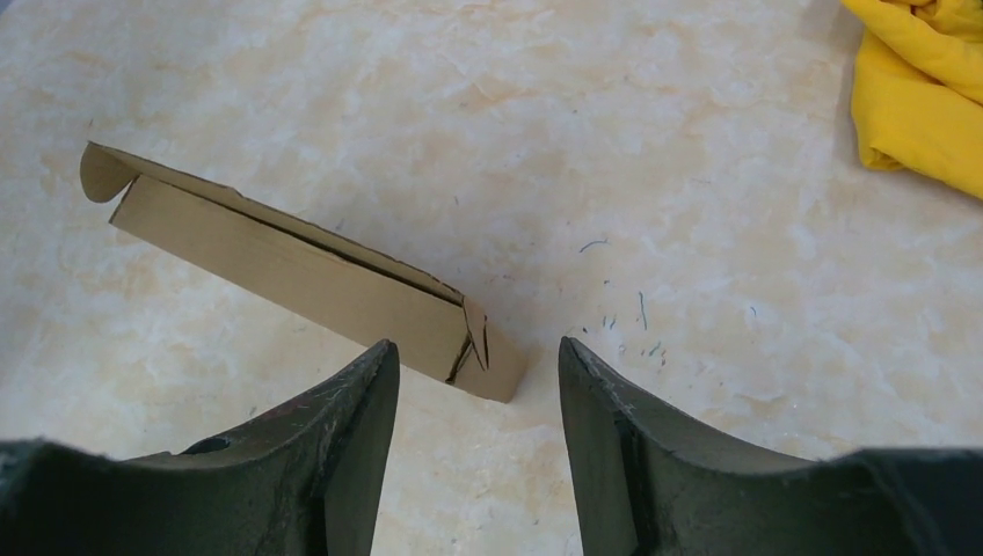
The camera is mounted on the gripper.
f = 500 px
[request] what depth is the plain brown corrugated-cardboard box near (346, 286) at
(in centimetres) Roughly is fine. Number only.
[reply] 21
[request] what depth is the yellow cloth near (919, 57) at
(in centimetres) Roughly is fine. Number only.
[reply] 30
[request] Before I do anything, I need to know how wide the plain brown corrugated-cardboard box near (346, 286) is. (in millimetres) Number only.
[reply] 38
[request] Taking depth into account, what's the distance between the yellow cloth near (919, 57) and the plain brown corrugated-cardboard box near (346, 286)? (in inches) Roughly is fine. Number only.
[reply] 14
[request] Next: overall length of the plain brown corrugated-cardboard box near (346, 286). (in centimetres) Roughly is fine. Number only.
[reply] 25
